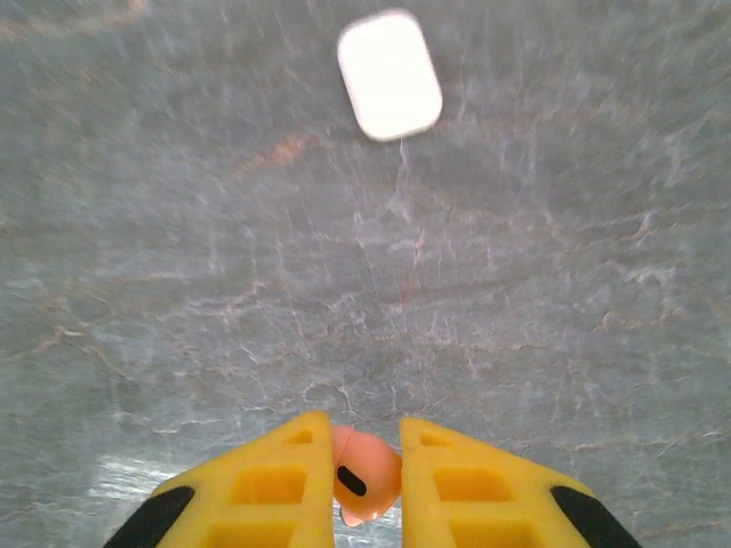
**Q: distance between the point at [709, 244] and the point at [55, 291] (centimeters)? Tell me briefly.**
Around 35.1 cm, point to point.

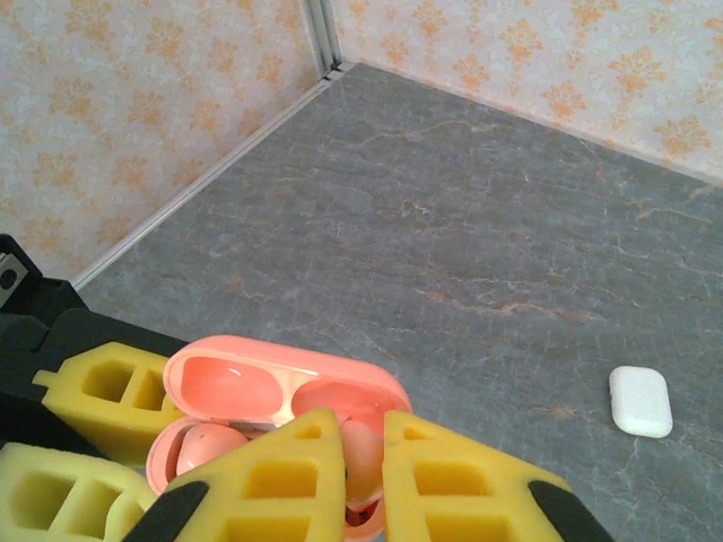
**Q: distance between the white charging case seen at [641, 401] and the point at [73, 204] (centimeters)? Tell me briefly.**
Around 70.7 cm, point to point.

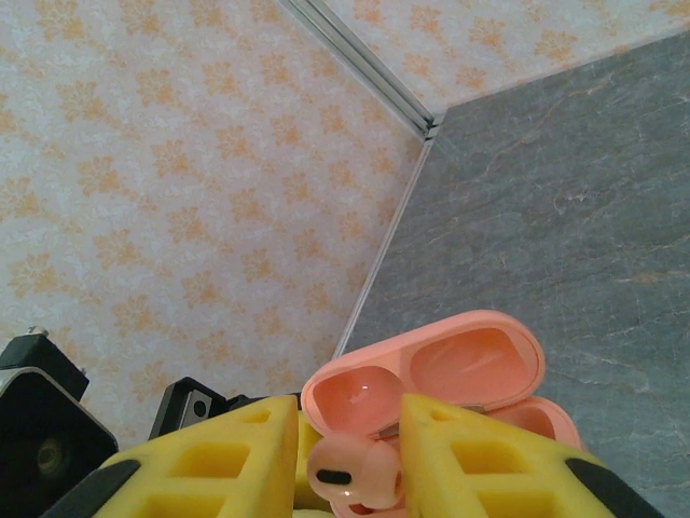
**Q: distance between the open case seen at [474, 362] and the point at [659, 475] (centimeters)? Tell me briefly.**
Around 32.4 cm, point to point.

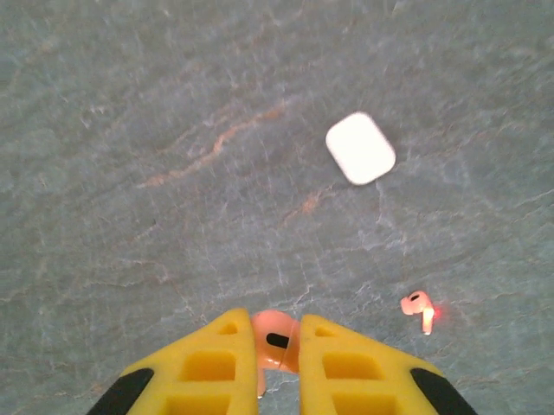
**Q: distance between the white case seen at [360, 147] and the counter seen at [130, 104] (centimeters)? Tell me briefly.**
Around 26.8 cm, point to point.

